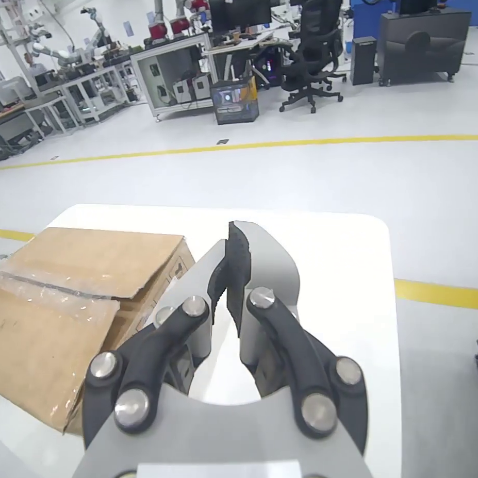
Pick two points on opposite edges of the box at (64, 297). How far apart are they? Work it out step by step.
Real span ≈ 23.8 cm
Opposite edges: (0, 394), (108, 231)
Span in the image = √((108 − 0)² + (394 − 231)²) = 196 px
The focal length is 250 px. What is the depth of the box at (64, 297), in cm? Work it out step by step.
Depth = focal length × real span / span in the image = 250 × 23.8 / 196 = 30.4 cm
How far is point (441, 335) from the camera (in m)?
0.86
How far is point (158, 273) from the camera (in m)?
0.32
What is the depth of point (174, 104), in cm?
342.9
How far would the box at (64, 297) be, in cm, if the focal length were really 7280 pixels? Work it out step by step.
Depth = focal length × real span / span in the image = 7280 × 23.8 / 196 = 884.0 cm
